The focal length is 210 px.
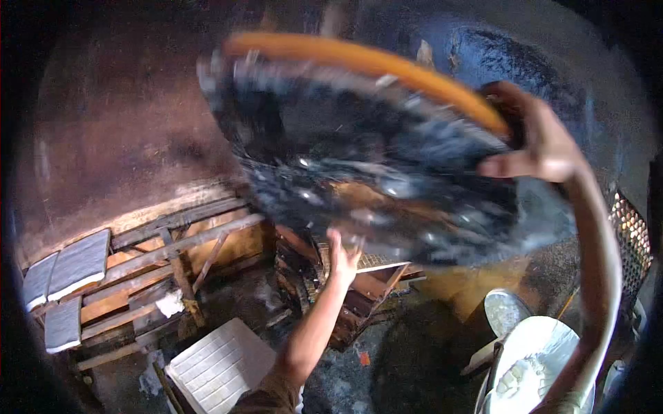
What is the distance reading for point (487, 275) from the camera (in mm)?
1237

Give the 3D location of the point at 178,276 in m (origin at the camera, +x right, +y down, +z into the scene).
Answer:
(-0.879, 0.367, 0.876)

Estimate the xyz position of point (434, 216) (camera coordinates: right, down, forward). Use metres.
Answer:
(0.143, 0.011, 0.296)

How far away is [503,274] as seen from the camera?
3.800 ft

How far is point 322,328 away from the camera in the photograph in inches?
15.22

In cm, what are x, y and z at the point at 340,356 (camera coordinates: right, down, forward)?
(1.3, 103.4, 123.8)

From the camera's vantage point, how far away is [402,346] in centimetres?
134.2

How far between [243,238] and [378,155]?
1.74m

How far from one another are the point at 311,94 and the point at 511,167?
7.26 inches

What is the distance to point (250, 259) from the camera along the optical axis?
1.85 meters

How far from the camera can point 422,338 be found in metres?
1.37

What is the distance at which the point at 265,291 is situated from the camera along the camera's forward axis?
1.72m

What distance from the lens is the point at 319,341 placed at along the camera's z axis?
368 mm

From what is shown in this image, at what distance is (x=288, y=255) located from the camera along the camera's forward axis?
97.7 cm
